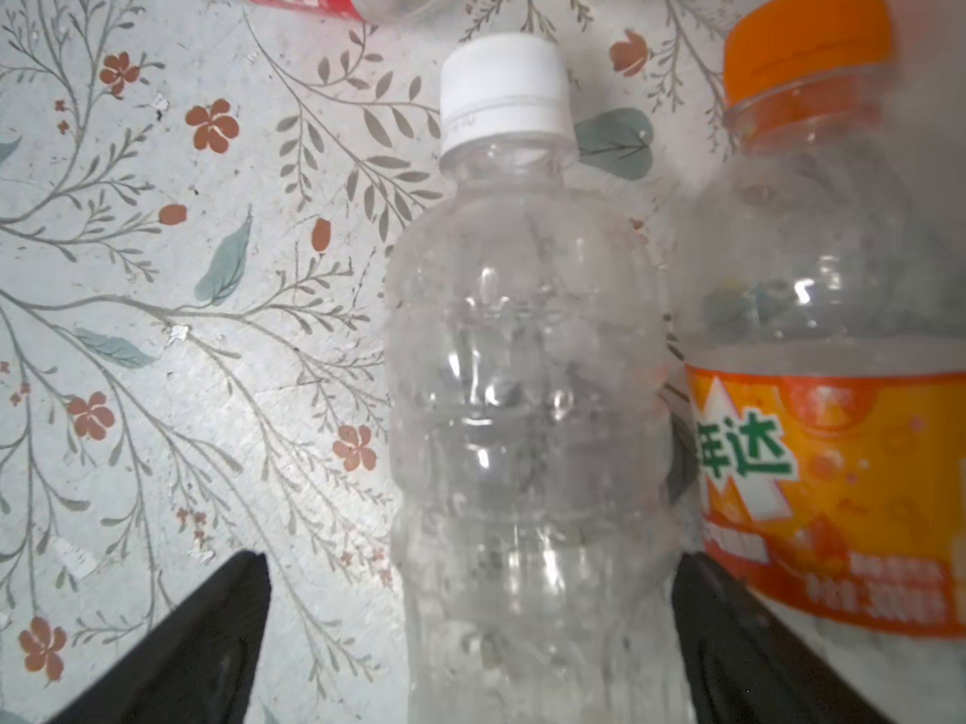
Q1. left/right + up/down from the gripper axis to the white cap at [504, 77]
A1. The gripper should go 0.008 m right and 0.082 m up.

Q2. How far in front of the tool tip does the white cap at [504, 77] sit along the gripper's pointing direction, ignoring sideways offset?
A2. Looks like 0.049 m.

